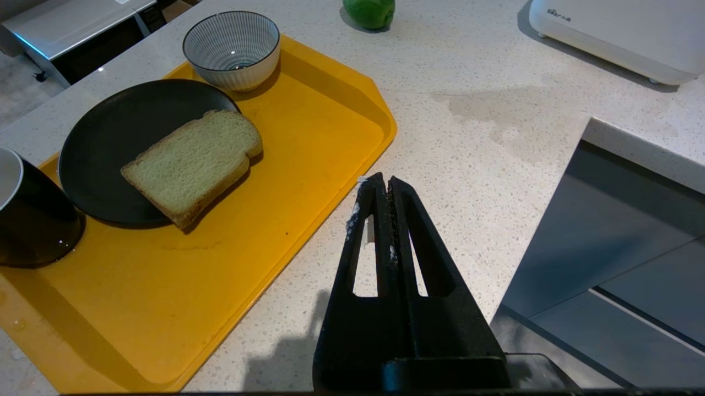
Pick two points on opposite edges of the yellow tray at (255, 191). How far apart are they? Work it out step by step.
Physical size ≈ 42.1 cm
Edges: (40, 370), (378, 91)
Size in pixels = √((378 - 40)² + (370 - 91)²) = 438 px
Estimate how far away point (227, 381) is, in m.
0.306
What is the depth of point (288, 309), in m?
0.337
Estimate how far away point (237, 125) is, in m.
0.401
